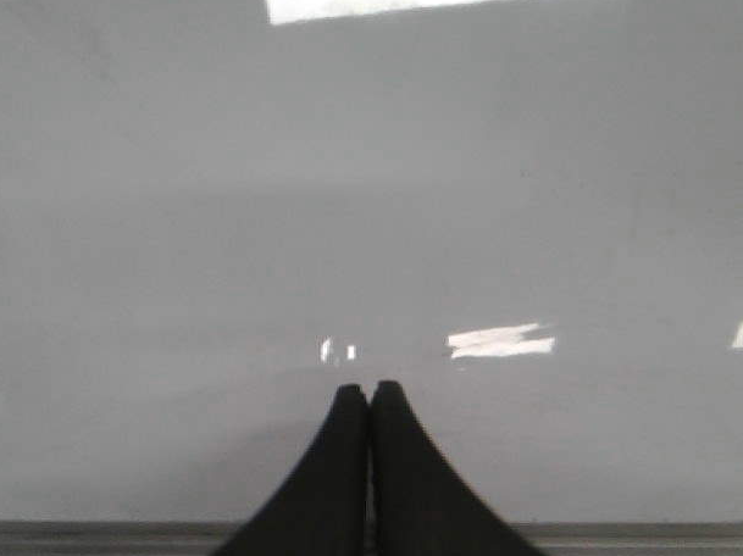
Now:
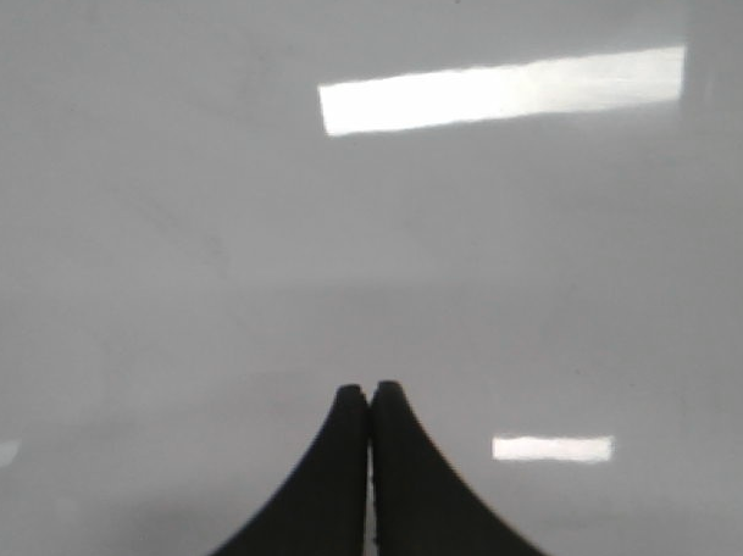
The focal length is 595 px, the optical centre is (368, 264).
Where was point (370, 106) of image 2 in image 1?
out of view
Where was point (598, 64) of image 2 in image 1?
out of view
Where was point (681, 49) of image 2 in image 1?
out of view
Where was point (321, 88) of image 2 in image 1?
out of view
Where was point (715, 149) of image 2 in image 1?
out of view
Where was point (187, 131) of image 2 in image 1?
out of view
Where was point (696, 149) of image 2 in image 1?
out of view
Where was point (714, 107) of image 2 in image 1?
out of view
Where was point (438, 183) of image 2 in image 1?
out of view
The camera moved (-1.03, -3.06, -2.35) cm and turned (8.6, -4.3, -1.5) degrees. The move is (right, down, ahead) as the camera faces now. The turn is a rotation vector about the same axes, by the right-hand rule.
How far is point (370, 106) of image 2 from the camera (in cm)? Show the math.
In image 1: out of view, so can't triangulate
Depth by eye: about 19.8 cm
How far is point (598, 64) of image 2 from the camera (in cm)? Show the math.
In image 1: out of view, so can't triangulate
Depth by eye: about 19.2 cm
